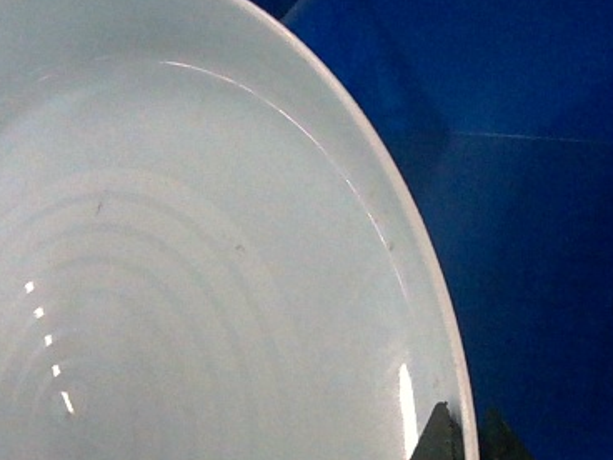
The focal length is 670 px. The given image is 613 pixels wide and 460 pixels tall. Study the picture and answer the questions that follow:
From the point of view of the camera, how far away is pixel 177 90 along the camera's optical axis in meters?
0.14

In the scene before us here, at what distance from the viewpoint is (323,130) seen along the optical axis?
4.42 inches

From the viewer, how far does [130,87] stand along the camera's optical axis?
144mm

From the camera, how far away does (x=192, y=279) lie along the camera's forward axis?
13.2cm

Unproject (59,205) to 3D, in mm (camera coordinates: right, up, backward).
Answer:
(-53, 5, -154)

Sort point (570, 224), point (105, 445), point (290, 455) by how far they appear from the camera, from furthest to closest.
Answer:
point (570, 224) → point (105, 445) → point (290, 455)

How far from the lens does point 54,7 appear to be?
13.8 centimetres

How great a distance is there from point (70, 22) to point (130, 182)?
3.2 cm

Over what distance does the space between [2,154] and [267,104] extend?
2.80 inches

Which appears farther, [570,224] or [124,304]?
[570,224]

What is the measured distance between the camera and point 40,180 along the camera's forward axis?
0.515 feet

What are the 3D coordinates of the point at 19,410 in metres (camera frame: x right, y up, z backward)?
(-0.061, -0.039, -0.152)

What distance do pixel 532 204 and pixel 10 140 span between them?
1.473 ft

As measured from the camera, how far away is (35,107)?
6.14 inches

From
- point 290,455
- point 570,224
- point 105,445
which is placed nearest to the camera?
point 290,455

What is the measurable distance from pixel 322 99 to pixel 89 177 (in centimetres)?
6.7

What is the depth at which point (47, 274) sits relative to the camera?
6.04 inches

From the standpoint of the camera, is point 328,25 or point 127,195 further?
point 328,25

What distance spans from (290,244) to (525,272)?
0.40m

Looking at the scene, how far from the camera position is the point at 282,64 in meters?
0.11

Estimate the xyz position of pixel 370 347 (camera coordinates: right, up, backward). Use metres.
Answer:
(0.010, -0.019, -0.106)

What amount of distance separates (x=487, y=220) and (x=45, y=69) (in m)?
0.43

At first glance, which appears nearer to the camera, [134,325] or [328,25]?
[134,325]
